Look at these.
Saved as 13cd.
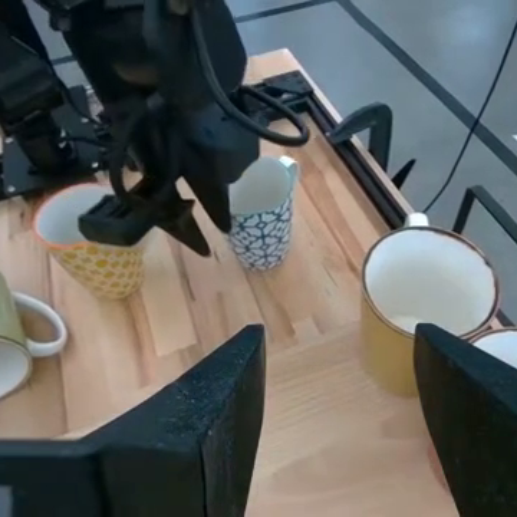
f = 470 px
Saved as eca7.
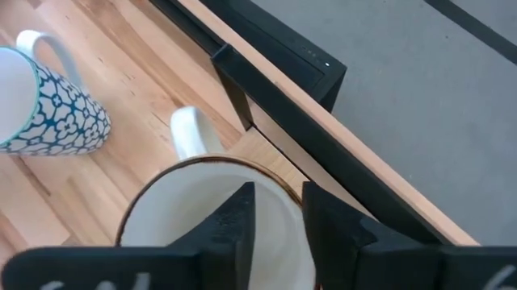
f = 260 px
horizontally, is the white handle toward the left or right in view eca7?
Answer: Left
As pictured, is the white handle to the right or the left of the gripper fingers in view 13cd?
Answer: Left
